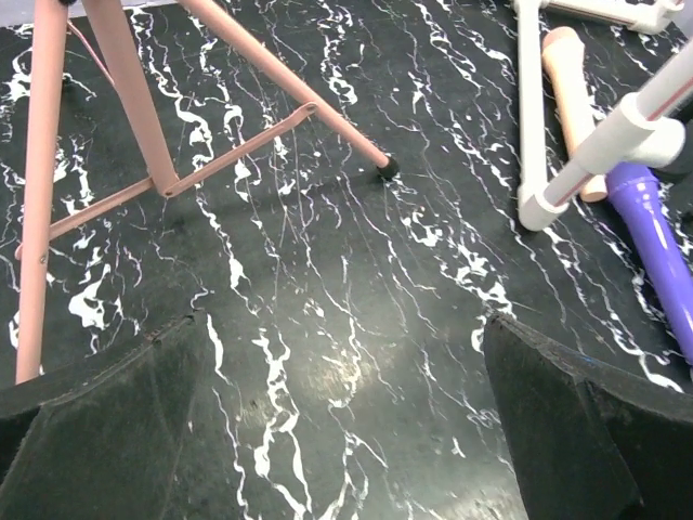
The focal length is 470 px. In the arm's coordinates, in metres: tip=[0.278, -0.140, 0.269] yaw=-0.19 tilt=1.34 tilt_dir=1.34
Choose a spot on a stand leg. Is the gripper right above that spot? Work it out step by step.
Stand leg: at (48, 38)
Where the gripper would land: (296, 426)
Error right in the image ≈ -0.138 m
Error up in the image ≈ 0.142 m
Image right, in the arm's axes = (cos(yaw), sin(yaw)) = (cos(-0.19), sin(-0.19)) = (0.982, -0.189)
Image up, in the arm's axes = (-sin(yaw), cos(yaw)) = (0.189, 0.982)
Move = error right × image right + error up × image up = -0.138 × (0.982, -0.189) + 0.142 × (0.189, 0.982) = (-0.109, 0.166) m
New position = tip + move = (0.278, -0.140) + (-0.109, 0.166) = (0.169, 0.026) m
Length of the move = √((-0.109)² + 0.166²) = 0.199 m
Lined up (within 0.02 m)? 0.199 ≥ 0.02, so no
